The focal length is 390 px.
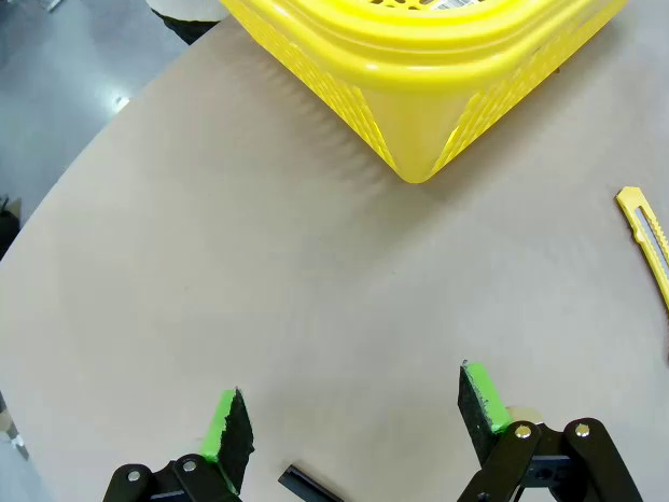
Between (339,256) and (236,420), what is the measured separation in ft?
0.482

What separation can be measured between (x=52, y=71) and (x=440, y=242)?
239.1cm

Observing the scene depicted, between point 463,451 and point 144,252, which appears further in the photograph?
point 144,252

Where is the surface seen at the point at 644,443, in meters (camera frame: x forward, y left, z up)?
(0.193, -0.228, -0.140)

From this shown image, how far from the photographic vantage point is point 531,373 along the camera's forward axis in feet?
0.720

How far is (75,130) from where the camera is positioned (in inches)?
58.39

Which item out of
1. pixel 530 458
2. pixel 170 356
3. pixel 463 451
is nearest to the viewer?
pixel 530 458

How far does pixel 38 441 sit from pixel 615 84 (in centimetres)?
61.7

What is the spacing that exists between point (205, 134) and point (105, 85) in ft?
5.595

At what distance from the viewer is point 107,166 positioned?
11.74 inches

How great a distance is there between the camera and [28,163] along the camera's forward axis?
1.523m

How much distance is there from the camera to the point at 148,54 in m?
1.478

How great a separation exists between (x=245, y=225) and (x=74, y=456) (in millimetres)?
269

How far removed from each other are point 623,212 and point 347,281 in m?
0.204

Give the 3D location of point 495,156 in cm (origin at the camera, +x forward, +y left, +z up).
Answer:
(24.5, -10.9, 6.4)

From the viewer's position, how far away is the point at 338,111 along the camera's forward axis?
0.801ft

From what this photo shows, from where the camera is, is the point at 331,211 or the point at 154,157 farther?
the point at 154,157

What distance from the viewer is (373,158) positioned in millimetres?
258

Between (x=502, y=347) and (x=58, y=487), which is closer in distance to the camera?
(x=502, y=347)

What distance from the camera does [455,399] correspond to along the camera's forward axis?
0.225 meters

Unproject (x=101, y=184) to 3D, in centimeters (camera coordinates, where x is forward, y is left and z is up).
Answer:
(29.6, 20.4, 5.9)

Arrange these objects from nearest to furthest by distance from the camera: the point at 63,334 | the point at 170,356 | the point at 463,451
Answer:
the point at 463,451
the point at 170,356
the point at 63,334

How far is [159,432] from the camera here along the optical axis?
0.831ft
